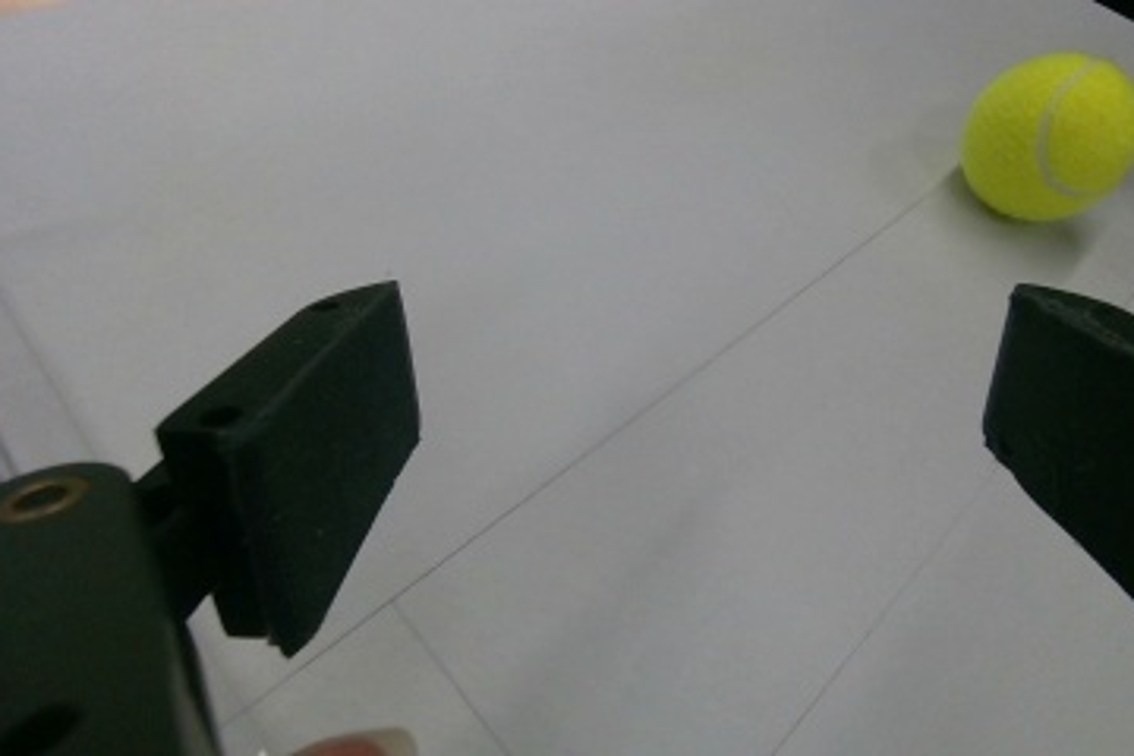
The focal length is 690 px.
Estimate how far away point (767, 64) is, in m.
0.346
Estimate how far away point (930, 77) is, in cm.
37.0
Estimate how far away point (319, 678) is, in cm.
16.0
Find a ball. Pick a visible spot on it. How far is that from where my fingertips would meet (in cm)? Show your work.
Where the fingertips would meet: pixel (688, 348), depth ≈ 10.8 cm
Ball: pixel (1053, 137), depth ≈ 26.1 cm
Forward = object depth - fingertip depth = 26.1 - 10.8 = 15.3 cm
Right of the fingertips ≈ 14.7 cm
Down from the fingertips ≈ -8.8 cm
Total distance = √(forward² + right² + down²) = √(15.3² + 14.7² + (-8.8)²) = 23.0 cm
